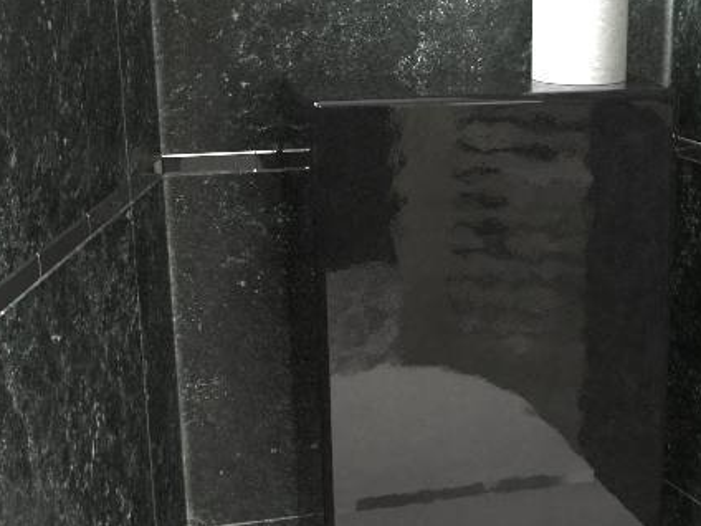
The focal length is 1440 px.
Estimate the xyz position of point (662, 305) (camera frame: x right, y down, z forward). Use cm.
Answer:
(43, 6, 195)

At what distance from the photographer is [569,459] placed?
1.98 meters

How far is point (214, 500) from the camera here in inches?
84.5

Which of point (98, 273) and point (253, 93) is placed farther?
point (253, 93)

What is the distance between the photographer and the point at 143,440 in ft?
6.23

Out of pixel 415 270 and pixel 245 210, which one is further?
pixel 245 210

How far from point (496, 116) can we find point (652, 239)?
0.28 metres

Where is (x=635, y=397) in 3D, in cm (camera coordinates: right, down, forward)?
(40, 19, 198)

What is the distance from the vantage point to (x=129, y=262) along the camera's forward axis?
1.84 meters

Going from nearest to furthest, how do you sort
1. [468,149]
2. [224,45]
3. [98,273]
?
1. [98,273]
2. [468,149]
3. [224,45]

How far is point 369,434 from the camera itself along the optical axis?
191 cm

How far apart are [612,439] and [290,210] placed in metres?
0.54

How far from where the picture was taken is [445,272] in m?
1.88

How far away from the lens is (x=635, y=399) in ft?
6.49

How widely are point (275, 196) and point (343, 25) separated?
252 millimetres

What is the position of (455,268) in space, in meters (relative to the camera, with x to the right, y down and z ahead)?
(0.14, 0.01, 1.88)

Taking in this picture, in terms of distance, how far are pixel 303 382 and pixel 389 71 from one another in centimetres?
45

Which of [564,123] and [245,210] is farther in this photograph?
[245,210]

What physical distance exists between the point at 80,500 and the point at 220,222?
1.76ft

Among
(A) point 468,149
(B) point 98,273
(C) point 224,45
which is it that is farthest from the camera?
(C) point 224,45

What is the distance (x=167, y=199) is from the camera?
2027 millimetres

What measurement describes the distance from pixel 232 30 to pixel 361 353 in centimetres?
47

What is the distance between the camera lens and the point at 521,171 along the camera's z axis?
1.86m
